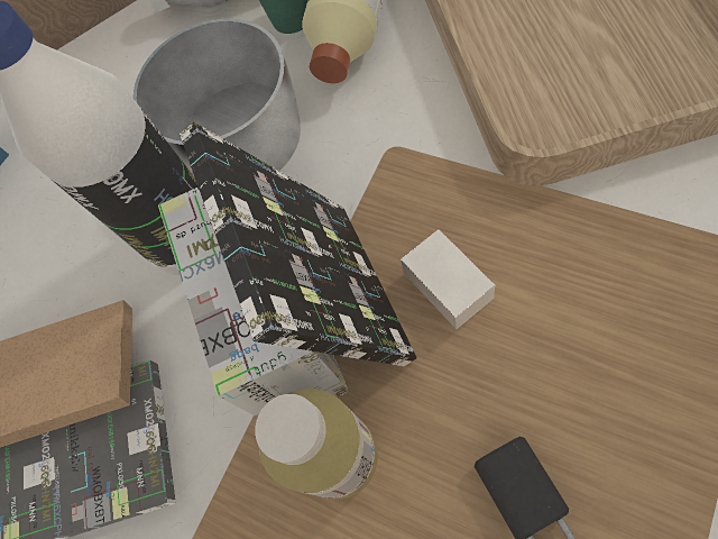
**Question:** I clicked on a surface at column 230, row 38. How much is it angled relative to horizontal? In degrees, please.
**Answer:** 87

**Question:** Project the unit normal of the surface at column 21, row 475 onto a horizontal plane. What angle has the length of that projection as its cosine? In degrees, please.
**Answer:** 90

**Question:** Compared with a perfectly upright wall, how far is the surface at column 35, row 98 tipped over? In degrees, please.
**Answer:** 25

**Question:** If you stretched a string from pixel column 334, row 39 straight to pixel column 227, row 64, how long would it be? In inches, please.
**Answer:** 4

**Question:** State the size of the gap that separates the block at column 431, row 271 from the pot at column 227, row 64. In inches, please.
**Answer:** 5

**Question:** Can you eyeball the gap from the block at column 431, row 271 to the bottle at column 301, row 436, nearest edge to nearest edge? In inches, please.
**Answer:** 3

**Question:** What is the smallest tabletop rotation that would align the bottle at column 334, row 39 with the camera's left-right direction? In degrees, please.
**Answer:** 79

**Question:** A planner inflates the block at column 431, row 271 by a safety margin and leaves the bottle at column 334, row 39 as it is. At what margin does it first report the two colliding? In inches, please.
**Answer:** 6

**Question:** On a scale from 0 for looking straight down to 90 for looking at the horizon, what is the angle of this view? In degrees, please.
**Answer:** 26

